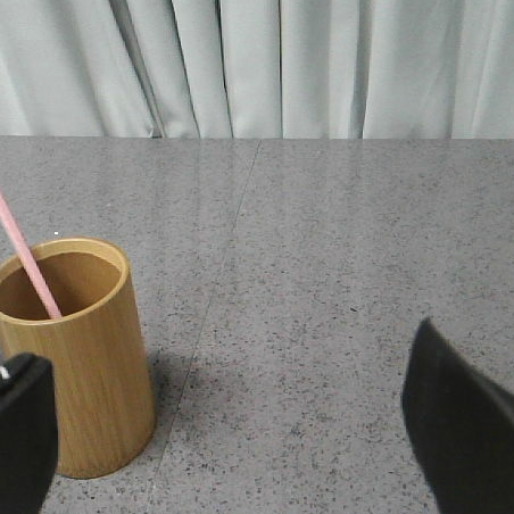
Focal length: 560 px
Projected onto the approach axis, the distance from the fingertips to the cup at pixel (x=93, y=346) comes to 0.167 m.
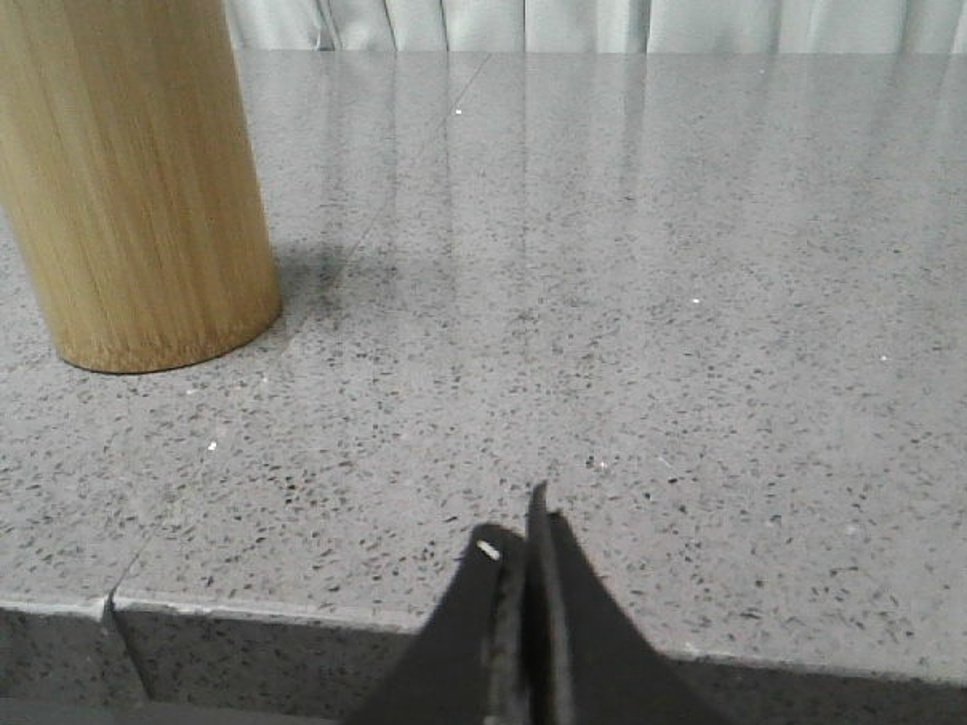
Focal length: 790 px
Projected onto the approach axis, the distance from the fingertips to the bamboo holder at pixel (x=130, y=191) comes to 0.144 m.
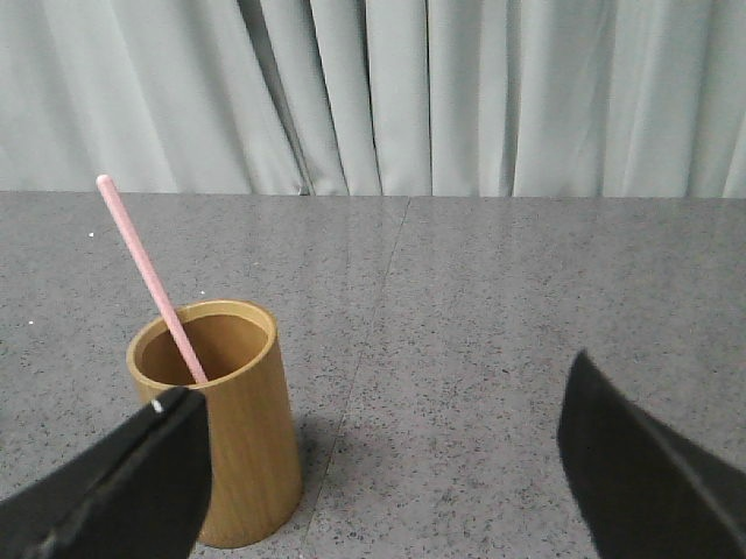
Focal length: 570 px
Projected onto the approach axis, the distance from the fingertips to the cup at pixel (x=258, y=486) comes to 0.173 m.
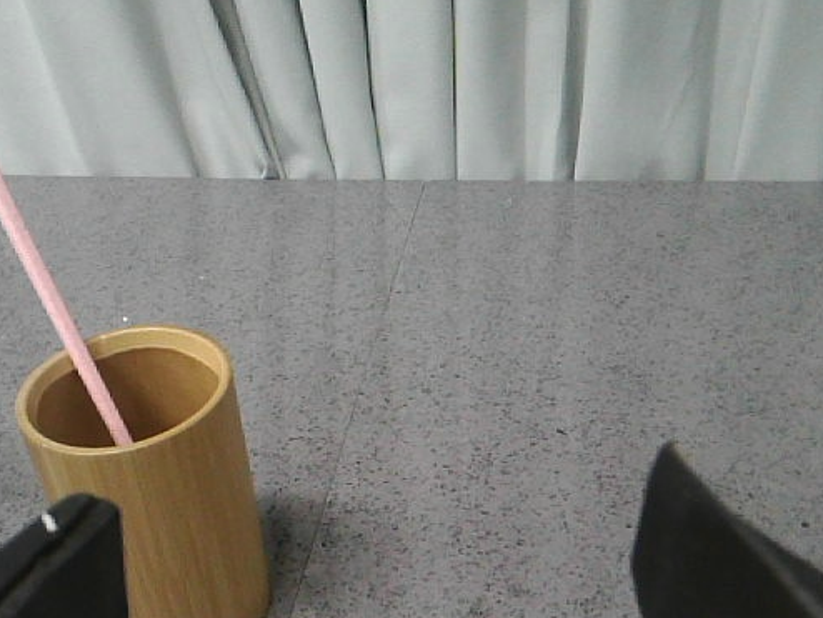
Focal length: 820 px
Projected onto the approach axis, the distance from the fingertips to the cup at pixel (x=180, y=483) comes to 0.166 m.
